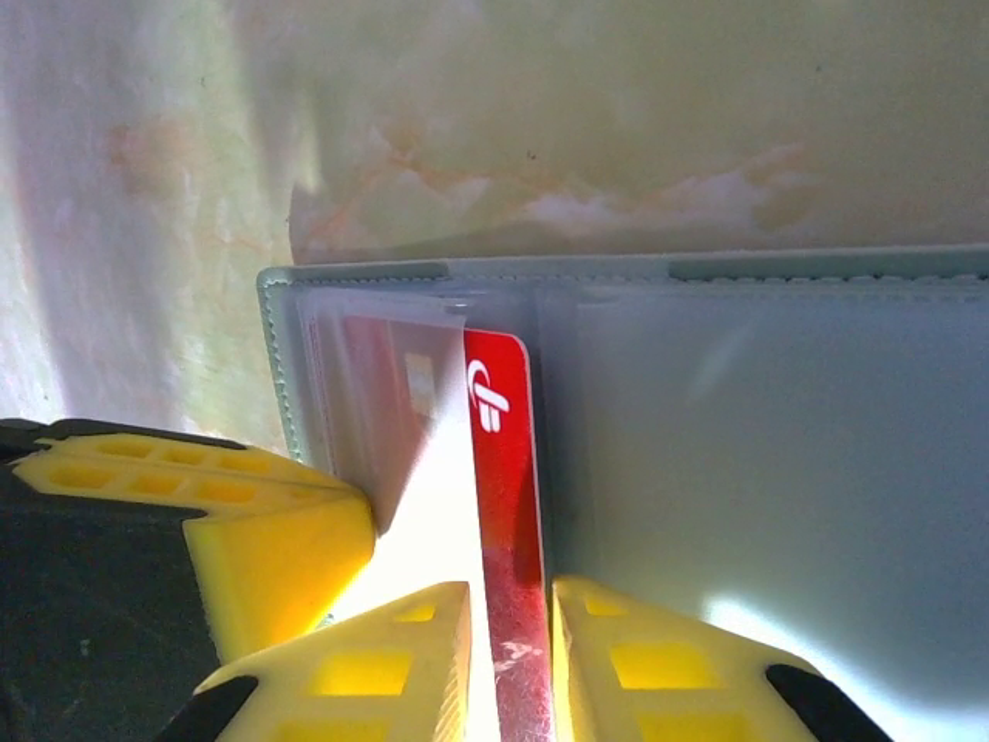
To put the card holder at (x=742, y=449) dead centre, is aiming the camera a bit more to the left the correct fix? No.
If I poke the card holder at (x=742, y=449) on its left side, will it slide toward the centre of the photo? No.
